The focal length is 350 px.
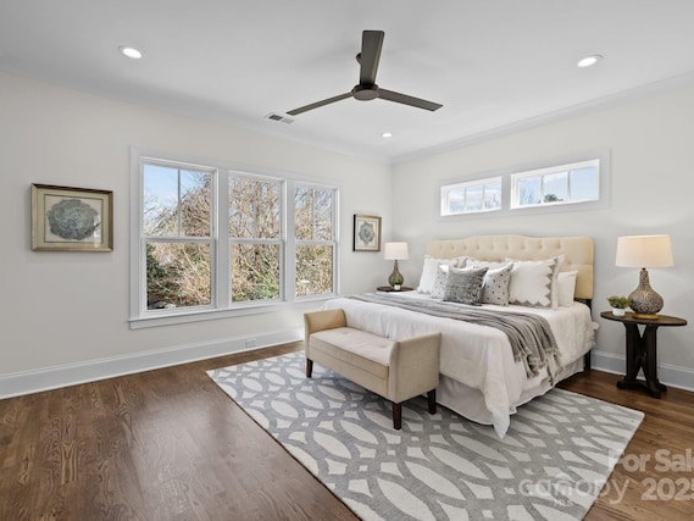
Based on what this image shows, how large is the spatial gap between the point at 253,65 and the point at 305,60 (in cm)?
46

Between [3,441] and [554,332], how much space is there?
4056 millimetres

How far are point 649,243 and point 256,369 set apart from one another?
12.2ft

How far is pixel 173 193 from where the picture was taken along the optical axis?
383 cm

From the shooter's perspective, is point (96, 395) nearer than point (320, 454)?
No

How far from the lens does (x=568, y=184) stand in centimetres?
394

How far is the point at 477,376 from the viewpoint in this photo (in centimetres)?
236

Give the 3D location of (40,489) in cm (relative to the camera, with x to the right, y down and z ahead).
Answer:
(-159, 119, 179)

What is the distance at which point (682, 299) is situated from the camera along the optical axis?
3.18 m

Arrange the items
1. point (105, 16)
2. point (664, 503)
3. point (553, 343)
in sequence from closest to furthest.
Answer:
point (664, 503) → point (105, 16) → point (553, 343)

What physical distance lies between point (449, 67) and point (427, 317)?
2111 millimetres

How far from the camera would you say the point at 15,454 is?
2089 mm

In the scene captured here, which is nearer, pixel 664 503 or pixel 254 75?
pixel 664 503

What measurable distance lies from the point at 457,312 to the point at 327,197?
289cm

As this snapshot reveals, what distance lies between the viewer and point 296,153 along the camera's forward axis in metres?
4.69

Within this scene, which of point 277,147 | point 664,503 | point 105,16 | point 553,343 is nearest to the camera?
point 664,503

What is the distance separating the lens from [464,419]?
255 centimetres

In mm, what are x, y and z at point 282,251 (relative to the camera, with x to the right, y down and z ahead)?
(-867, -113, 4645)

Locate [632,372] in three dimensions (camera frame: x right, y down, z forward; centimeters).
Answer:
(256, 101, 313)

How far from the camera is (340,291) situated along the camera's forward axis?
17.2ft

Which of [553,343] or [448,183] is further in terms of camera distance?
[448,183]

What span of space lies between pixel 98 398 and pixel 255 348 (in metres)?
1.69

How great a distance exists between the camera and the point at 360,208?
5.47m
